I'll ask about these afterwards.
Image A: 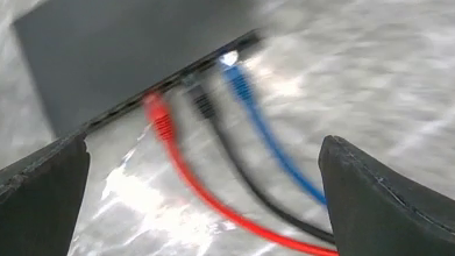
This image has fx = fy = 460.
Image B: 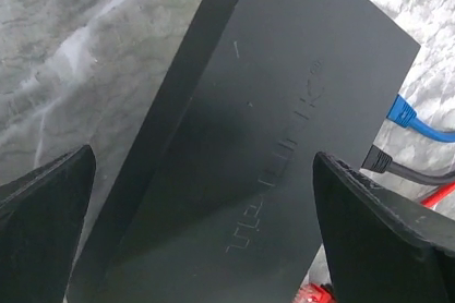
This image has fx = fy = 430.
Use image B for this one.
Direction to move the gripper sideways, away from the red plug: left.
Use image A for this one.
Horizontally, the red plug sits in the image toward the left.
